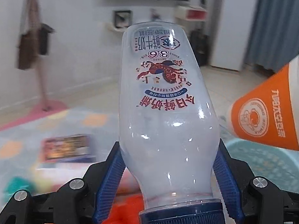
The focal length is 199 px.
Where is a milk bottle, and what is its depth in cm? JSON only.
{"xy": [166, 114], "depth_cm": 10.4}
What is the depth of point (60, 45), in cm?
146.9
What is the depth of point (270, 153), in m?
0.512
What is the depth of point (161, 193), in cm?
8.7
